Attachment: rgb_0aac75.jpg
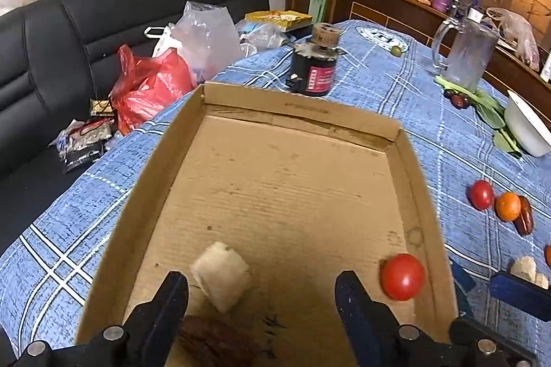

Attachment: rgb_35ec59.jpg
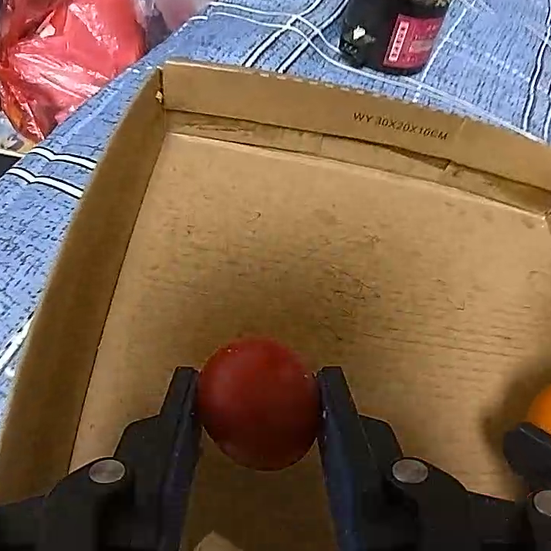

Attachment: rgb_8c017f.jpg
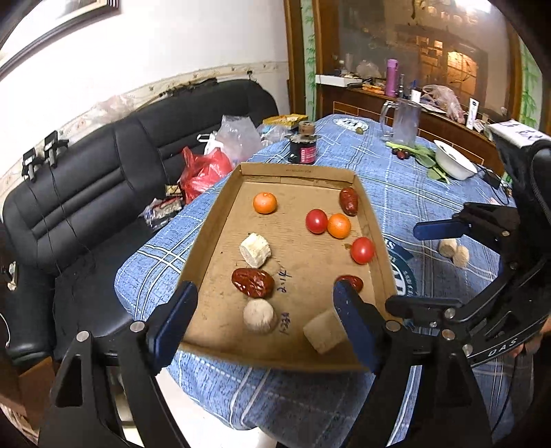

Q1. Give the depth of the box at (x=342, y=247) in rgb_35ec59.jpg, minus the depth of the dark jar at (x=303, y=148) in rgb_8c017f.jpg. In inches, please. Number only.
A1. -8.7

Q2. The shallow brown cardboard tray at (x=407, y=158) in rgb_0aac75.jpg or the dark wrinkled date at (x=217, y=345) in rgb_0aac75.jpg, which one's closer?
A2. dark wrinkled date

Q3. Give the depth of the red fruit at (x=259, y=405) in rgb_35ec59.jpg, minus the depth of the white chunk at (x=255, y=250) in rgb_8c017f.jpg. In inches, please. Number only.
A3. -4.6

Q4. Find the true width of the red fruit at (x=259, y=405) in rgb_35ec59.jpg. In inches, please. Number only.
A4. 1.1

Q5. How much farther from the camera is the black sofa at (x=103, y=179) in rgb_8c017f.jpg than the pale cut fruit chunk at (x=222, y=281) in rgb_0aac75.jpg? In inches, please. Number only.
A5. 24.5

